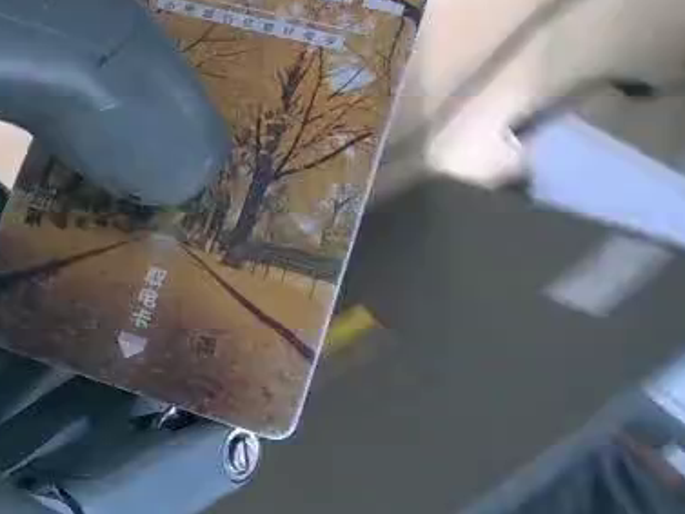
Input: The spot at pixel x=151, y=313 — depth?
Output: 12.5 cm.
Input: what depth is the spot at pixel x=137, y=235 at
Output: 12.7 cm.
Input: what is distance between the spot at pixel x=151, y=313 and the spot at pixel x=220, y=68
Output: 4.3 cm.
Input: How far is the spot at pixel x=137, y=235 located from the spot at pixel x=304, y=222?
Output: 2.8 cm.
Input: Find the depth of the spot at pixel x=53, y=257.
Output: 12.6 cm.
